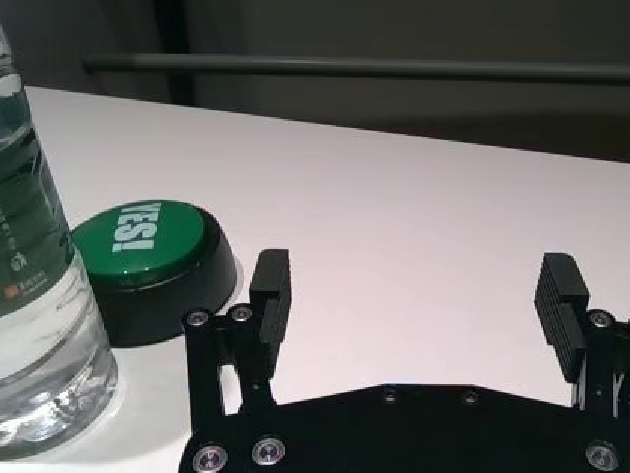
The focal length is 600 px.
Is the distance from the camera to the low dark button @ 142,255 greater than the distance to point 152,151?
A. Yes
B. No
B.
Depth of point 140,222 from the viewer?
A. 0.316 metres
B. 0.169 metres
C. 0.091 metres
A.
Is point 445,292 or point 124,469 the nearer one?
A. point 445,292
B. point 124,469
B.
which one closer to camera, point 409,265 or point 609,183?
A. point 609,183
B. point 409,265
B.
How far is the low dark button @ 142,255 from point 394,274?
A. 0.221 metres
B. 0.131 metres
B.
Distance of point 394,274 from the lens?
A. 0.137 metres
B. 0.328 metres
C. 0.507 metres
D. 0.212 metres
B.
